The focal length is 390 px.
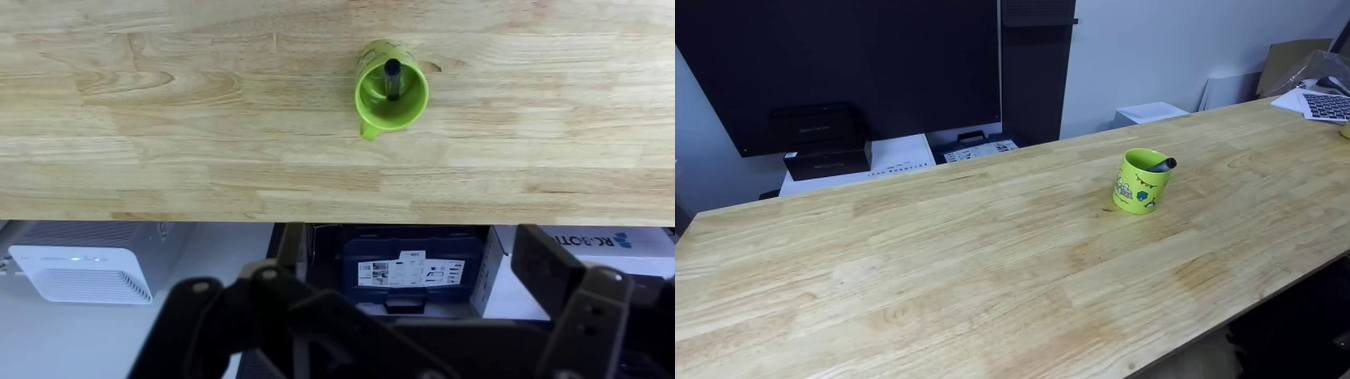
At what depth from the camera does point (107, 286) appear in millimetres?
1105

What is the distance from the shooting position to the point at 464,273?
108.2 cm

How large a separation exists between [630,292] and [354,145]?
0.50 meters

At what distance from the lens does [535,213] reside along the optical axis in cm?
66.9

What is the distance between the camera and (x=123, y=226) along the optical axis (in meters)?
1.06

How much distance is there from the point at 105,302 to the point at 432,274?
96.3cm

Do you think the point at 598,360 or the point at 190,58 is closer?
the point at 598,360

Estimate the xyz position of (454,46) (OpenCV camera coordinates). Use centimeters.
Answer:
(15.1, -19.0, 50.9)

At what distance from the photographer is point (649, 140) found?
580mm

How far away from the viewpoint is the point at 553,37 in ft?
1.64

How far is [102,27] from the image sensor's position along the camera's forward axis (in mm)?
504

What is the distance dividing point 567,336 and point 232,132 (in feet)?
1.85

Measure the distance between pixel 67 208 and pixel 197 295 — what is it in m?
0.73

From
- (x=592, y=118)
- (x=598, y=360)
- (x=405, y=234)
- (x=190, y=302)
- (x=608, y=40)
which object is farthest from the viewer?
(x=405, y=234)

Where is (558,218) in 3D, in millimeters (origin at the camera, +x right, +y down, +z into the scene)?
(383, 47, 674)

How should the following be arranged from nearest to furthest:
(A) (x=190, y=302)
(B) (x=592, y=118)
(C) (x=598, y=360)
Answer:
1. (C) (x=598, y=360)
2. (A) (x=190, y=302)
3. (B) (x=592, y=118)

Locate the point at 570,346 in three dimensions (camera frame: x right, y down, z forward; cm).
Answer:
(4.7, 3.1, 7.8)

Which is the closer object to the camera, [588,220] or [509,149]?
[509,149]

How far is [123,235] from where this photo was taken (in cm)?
104.0

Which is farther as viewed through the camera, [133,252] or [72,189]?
[133,252]

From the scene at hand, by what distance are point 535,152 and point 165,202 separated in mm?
615

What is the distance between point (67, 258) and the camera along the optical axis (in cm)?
103.9

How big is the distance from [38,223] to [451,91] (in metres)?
1.15
